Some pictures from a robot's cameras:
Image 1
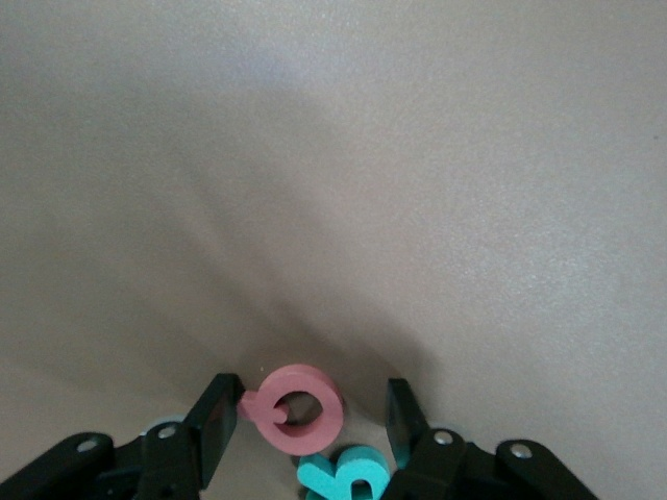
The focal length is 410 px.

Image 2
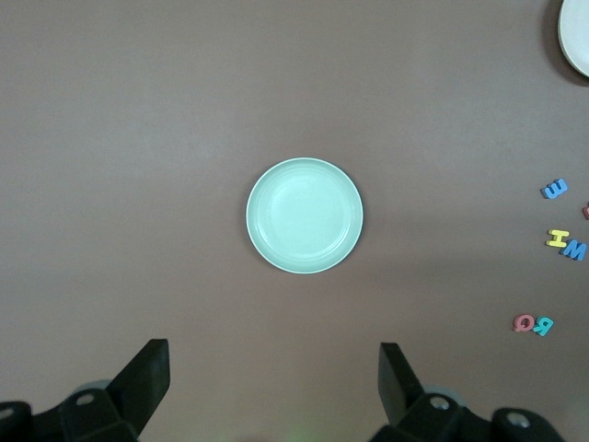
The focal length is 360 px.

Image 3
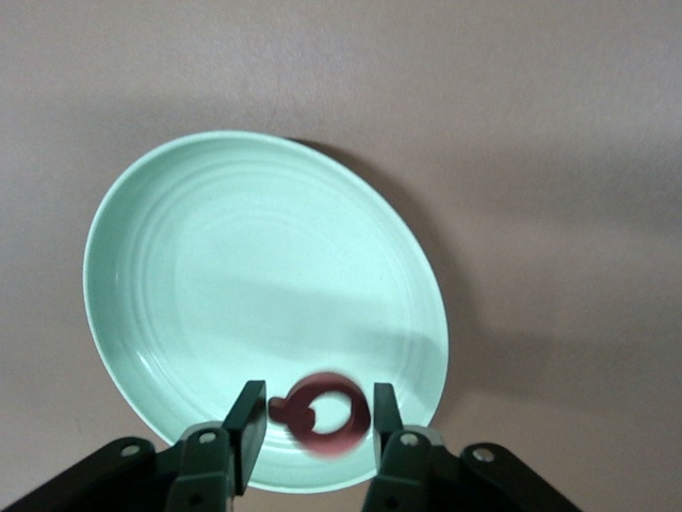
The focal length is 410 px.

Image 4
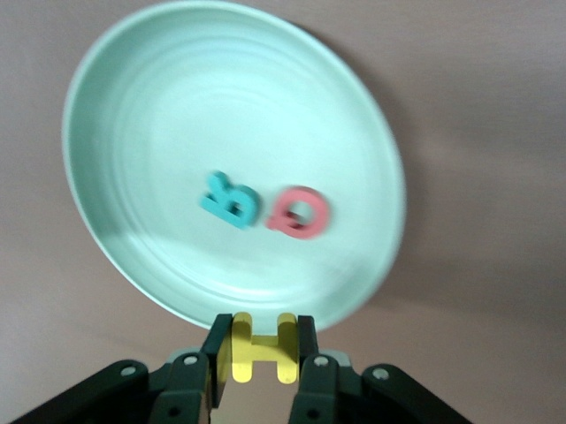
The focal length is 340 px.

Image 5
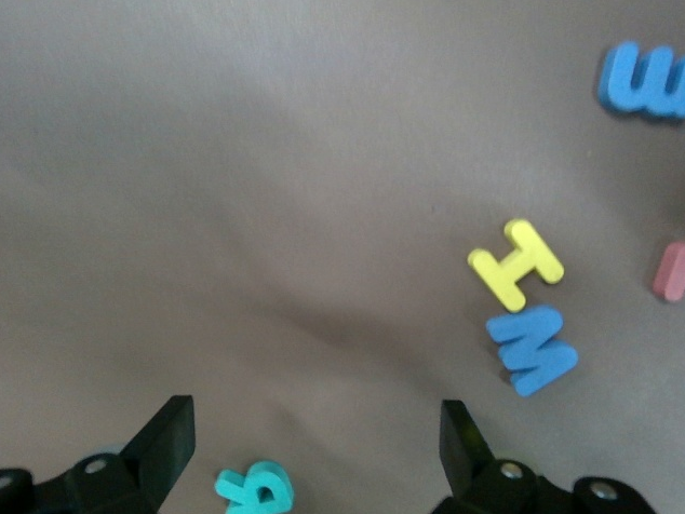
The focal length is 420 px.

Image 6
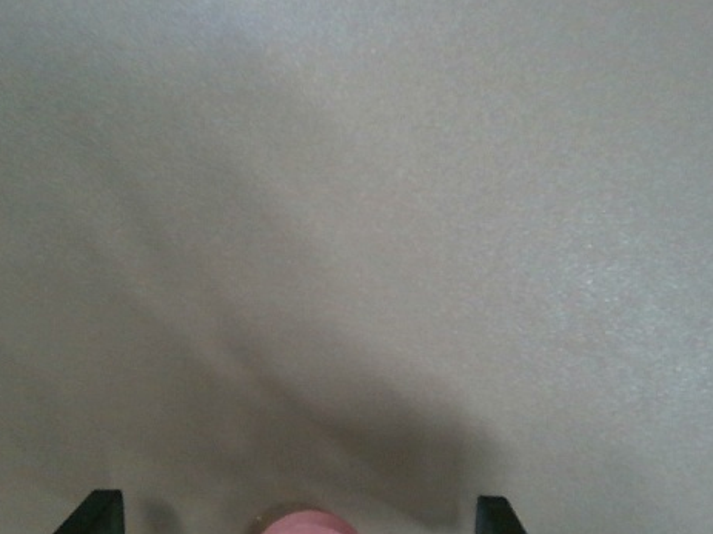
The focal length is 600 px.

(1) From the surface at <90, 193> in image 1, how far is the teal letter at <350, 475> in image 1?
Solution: The distance from the surface at <90, 193> in image 1 to the teal letter at <350, 475> in image 1 is 13.9 cm.
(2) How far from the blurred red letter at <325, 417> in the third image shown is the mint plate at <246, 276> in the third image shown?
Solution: The mint plate at <246, 276> in the third image shown and the blurred red letter at <325, 417> in the third image shown are 9.1 cm apart.
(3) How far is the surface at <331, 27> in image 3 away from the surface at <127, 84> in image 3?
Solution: The distance separating the surface at <331, 27> in image 3 and the surface at <127, 84> in image 3 is roughly 11.4 cm.
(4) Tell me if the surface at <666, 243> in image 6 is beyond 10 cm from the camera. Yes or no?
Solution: Yes.
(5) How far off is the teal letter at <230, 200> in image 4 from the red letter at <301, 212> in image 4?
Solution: The red letter at <301, 212> in image 4 and the teal letter at <230, 200> in image 4 are 4.3 cm apart.
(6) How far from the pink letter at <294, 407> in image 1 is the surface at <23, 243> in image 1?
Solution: The vector from the surface at <23, 243> in image 1 to the pink letter at <294, 407> in image 1 has a length of 11.7 cm.
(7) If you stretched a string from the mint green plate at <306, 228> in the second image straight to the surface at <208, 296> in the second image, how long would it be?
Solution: The real-world distance between the mint green plate at <306, 228> in the second image and the surface at <208, 296> in the second image is approximately 21.9 cm.
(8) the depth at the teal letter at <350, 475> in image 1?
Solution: The teal letter at <350, 475> in image 1 appears at a camera distance of 14.8 cm.
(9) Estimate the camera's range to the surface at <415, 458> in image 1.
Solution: The camera sees the surface at <415, 458> in image 1 at a depth of 10.3 cm.
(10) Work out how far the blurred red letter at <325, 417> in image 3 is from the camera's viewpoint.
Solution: Looking through the camera, the blurred red letter at <325, 417> in image 3 is about 23.4 cm away.
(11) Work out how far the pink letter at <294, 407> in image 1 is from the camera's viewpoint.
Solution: The estimated depth of the pink letter at <294, 407> in image 1 from the camera is 15.3 cm.
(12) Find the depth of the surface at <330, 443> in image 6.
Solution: The photo places the surface at <330, 443> in image 6 at a depth of 15.5 cm.
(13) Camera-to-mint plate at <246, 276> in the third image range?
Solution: Relative to the camera, the mint plate at <246, 276> in the third image sits at a depth of 22.6 cm.
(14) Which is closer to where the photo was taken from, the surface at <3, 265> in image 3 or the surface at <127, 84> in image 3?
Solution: Comparing how far the surface at <3, 265> in image 3 and the surface at <127, 84> in image 3 are from the camera, the nearer is the surface at <127, 84> in image 3.
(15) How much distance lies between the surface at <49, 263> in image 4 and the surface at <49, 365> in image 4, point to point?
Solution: The real-world distance between the surface at <49, 263> in image 4 and the surface at <49, 365> in image 4 is approximately 16.0 cm.
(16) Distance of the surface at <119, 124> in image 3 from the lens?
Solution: From where the picture was taken, the surface at <119, 124> in image 3 is about 22.4 cm away.
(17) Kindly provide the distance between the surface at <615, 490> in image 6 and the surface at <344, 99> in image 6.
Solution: Straight-line distance, the surface at <615, 490> in image 6 to the surface at <344, 99> in image 6: 12.2 cm.
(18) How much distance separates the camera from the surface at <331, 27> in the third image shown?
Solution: By my estimate, the surface at <331, 27> in the third image shown is 18.3 cm from the camera.
